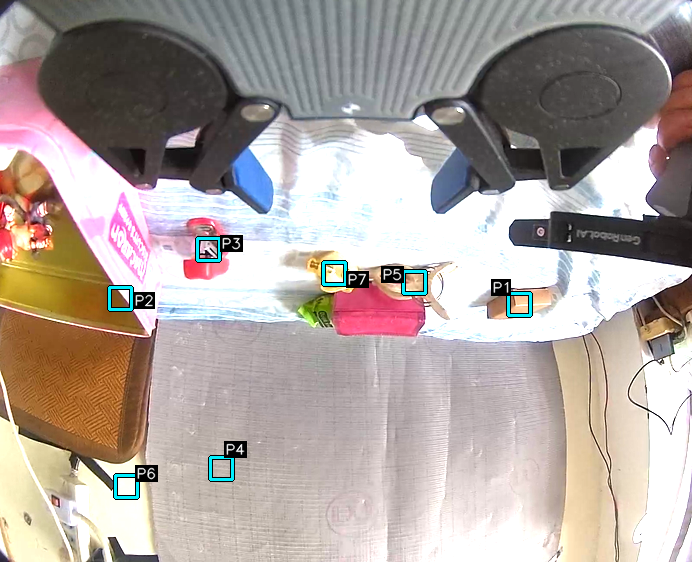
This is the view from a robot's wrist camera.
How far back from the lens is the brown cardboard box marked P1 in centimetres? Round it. It's about 35cm away.
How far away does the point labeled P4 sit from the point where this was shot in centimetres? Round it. About 36cm.
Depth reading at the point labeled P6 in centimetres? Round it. About 31cm.
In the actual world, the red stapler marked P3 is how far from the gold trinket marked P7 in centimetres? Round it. Approximately 11cm.
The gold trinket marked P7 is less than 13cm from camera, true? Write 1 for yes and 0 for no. 0
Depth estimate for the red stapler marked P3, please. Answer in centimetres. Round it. Estimated at 24cm.
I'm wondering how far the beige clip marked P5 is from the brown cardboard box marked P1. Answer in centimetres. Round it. 15cm
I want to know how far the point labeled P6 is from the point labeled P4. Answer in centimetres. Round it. Close to 16cm.
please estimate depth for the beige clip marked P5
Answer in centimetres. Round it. Depth: 31cm.
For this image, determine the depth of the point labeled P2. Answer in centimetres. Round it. The point labeled P2 sits about 31cm away.
